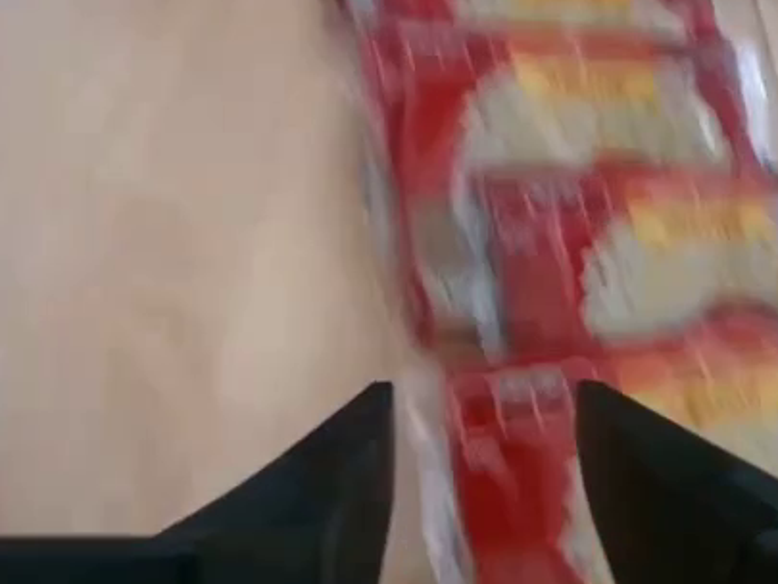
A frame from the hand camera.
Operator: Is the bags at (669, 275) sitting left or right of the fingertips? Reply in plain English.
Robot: Going by the photo, right.
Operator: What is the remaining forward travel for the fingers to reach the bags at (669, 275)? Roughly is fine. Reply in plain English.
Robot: Looks like 92 mm.
